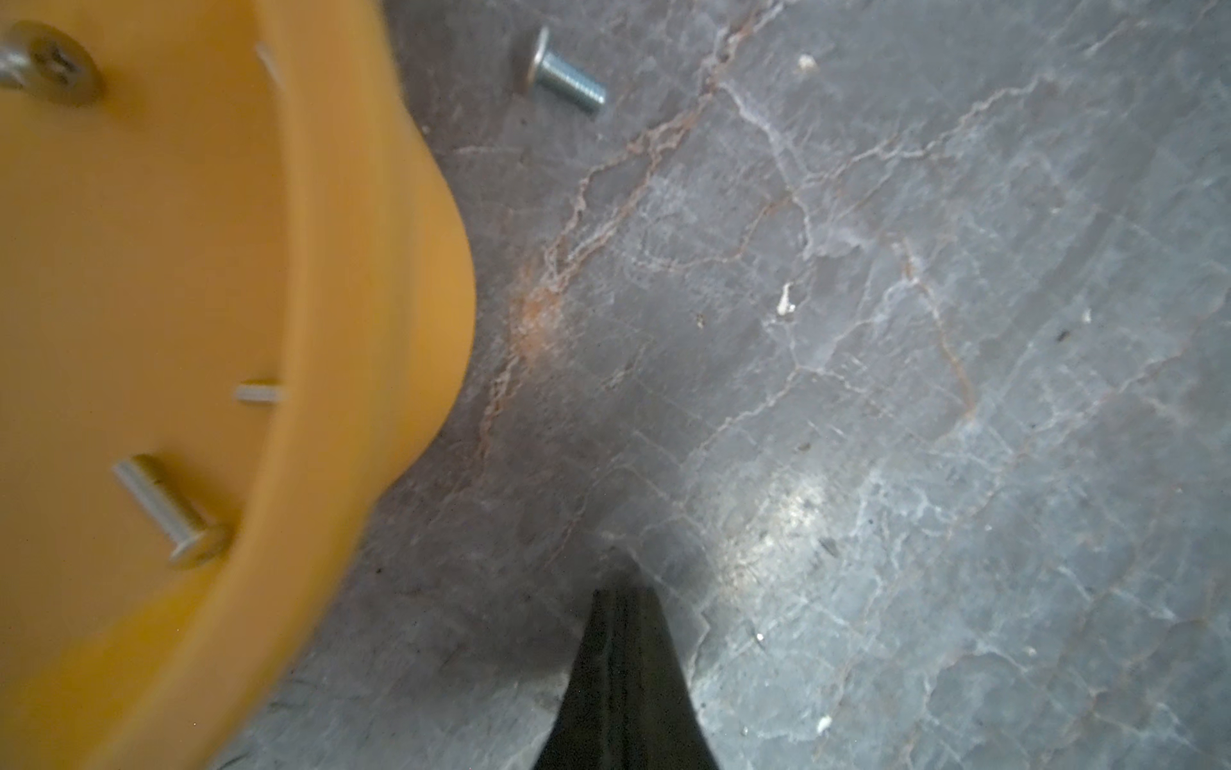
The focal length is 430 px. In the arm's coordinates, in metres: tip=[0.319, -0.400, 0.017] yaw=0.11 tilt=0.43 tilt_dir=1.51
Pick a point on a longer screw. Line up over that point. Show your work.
Longer screw: at (549, 70)
Where the gripper would land: (619, 614)
Gap right in the picture ≈ -0.014 m
Gap up in the picture ≈ 0.107 m
Picture right, in the arm's axes = (cos(yaw), sin(yaw)) = (cos(0.11), sin(0.11)) = (0.994, 0.110)
Picture up, in the arm's axes = (-sin(yaw), cos(yaw)) = (-0.110, 0.994)
Move = gap right × picture right + gap up × picture up = -0.014 × (0.994, 0.110) + 0.107 × (-0.110, 0.994) = (-0.026, 0.105) m
New position = tip + move = (0.319, -0.400) + (-0.026, 0.105) = (0.293, -0.295) m
Distance to move = √((-0.026)² + 0.105²) = 0.108 m
Already lined up (within 0.02 m)? 0.108 ≥ 0.02, so no
